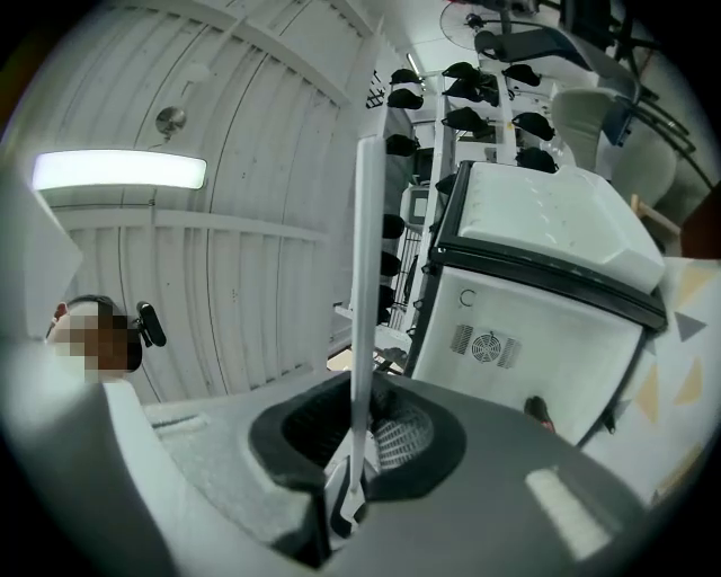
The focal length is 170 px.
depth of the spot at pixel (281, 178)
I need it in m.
about 1.49 metres
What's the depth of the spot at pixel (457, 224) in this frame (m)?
about 0.25 metres
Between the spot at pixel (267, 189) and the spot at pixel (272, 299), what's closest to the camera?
the spot at pixel (267, 189)
